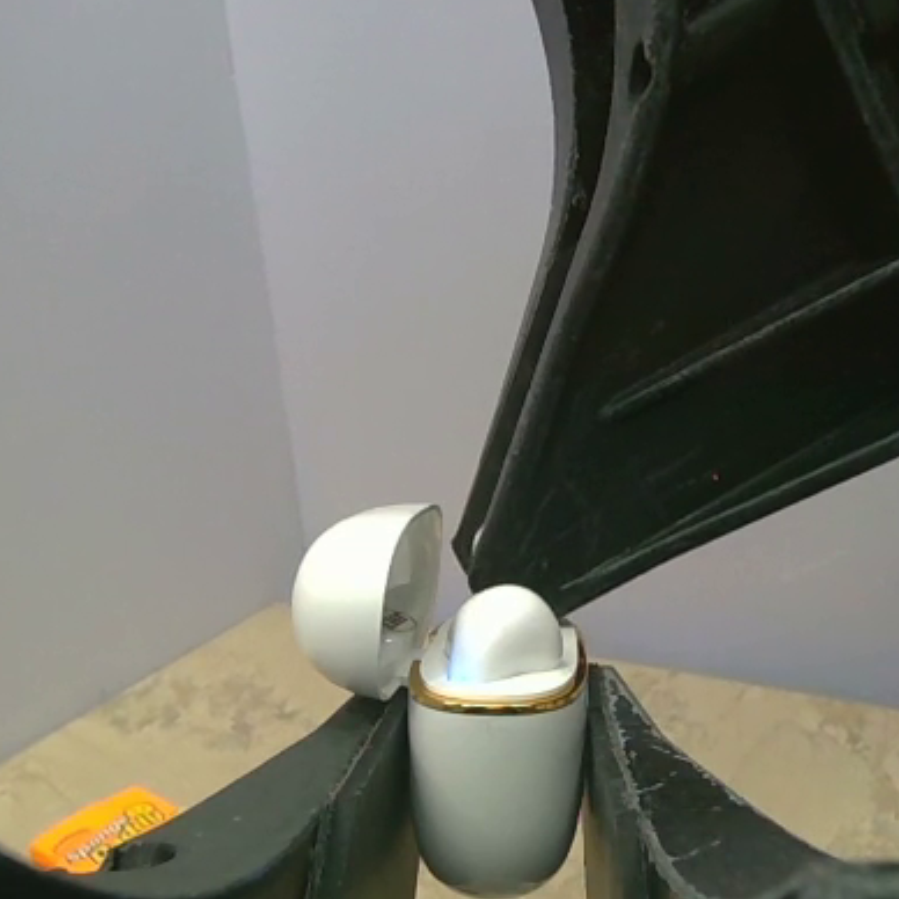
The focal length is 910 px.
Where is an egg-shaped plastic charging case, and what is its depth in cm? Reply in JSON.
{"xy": [496, 677], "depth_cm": 10.9}
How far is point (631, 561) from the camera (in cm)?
14.0
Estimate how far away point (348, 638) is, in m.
0.11
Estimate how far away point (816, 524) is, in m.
0.74
